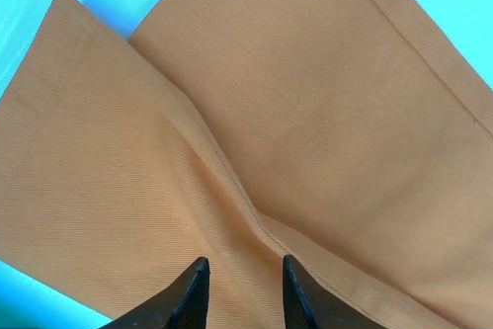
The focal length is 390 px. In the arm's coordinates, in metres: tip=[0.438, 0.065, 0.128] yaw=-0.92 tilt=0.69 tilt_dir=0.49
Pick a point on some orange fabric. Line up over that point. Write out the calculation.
Orange fabric: at (327, 132)
Going straight down, the gripper lands at: (222, 211)
Offset right in the picture ≈ 0.071 m
Offset up in the picture ≈ 0.050 m
Picture right, in the arm's axes = (cos(yaw), sin(yaw)) = (cos(-0.92), sin(-0.92)) = (0.606, -0.796)
Picture up, in the arm's axes = (-sin(yaw), cos(yaw)) = (0.796, 0.606)
Move = offset right × picture right + offset up × picture up = 0.071 × (0.606, -0.796) + 0.050 × (0.796, 0.606) = (0.083, -0.026) m
New position = tip + move = (0.438, 0.065) + (0.083, -0.026) = (0.521, 0.039) m
Distance to move = √(0.083² + (-0.026)²) = 0.087 m
Lined up before moving (within 0.02 m)? 0.087 ≥ 0.02, so no
